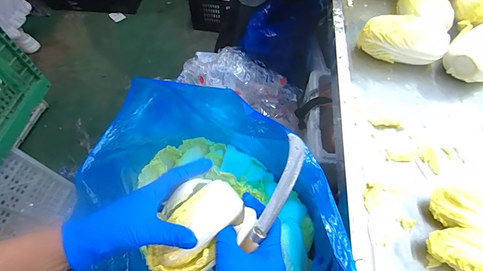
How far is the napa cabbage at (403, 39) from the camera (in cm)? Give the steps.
Opposite edges: (357, 35), (449, 42)
Actual size ~ 16.6 cm
Size in pixels = sqrt((449 - 357)**2 + (42 - 35)**2) = 92 px
Focal length ~ 270 px
Distance from the camera = focal length * actual size / size in pixels = 270 * 16.6 / 92 = 48.7 cm
